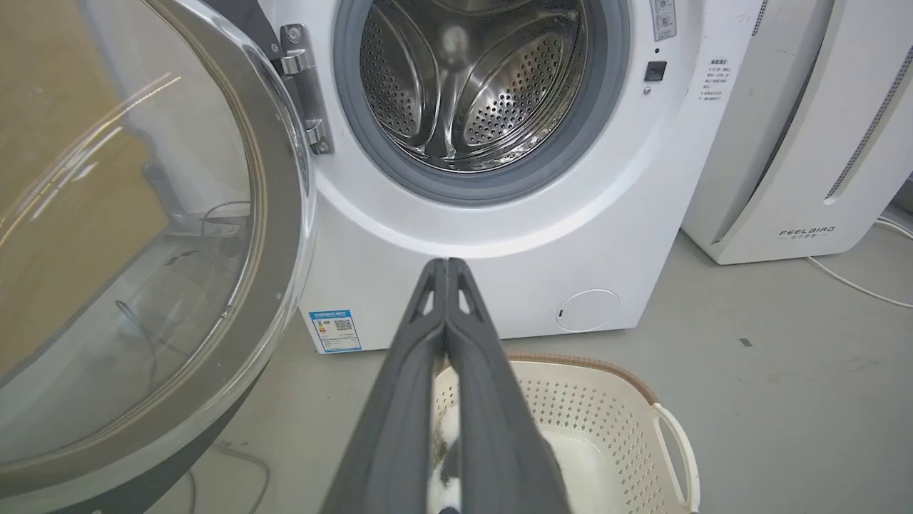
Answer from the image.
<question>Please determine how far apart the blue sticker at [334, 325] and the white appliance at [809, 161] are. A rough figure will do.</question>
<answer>around 96 centimetres</answer>
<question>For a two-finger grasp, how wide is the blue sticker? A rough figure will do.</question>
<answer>around 7 centimetres</answer>
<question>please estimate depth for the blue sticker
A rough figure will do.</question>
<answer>around 60 centimetres</answer>
